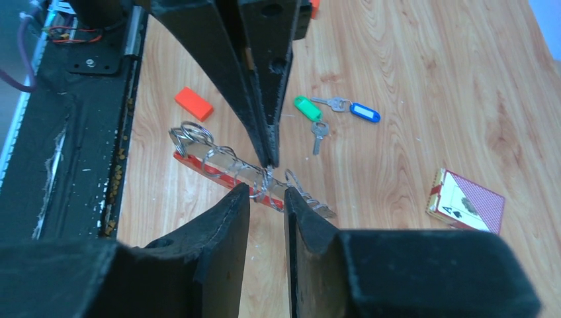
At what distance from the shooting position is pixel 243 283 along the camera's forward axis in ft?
1.091

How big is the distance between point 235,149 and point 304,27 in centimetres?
24.3

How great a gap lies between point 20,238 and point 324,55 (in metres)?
0.469

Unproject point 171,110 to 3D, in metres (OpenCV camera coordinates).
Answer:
(-0.149, -0.065, 0.396)

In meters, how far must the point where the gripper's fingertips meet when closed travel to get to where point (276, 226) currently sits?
0.221

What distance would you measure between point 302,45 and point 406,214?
30.2cm

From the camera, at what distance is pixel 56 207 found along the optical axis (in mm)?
337

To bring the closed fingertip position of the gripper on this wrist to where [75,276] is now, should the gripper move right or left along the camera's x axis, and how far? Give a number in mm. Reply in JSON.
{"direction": "left", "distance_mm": 17}

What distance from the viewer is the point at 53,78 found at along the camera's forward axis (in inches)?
15.30

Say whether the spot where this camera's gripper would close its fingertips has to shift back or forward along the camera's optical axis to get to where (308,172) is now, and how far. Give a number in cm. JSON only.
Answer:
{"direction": "forward", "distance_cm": 23.9}

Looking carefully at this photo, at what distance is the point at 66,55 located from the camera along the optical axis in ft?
1.321

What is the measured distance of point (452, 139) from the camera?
1.413ft

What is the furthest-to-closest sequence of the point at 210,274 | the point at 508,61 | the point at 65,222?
the point at 508,61, the point at 65,222, the point at 210,274

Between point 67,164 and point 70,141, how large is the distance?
31 millimetres

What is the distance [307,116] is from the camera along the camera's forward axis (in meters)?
0.412

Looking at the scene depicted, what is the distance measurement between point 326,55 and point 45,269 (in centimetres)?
47.3

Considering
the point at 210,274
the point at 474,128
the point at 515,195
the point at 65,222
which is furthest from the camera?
the point at 474,128

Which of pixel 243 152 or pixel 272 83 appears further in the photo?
pixel 243 152

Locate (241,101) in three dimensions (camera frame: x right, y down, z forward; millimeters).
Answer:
(-19, -28, 144)

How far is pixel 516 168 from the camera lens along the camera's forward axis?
1.396 ft

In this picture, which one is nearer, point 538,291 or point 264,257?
point 264,257

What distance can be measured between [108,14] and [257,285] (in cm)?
42.2

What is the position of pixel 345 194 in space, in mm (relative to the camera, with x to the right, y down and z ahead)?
(91, 50, 383)

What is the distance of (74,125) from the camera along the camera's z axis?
14.62 inches

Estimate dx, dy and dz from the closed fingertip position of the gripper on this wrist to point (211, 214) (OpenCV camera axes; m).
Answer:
(-0.019, 0.003, -0.044)

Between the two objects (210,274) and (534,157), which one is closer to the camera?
(210,274)

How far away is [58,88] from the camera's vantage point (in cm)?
38.4
